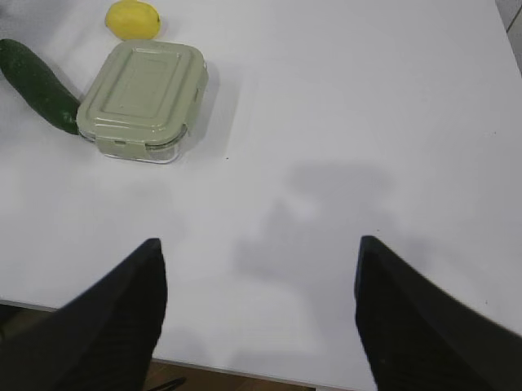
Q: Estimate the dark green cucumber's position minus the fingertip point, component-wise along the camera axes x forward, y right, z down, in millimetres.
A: 289, -228, -121
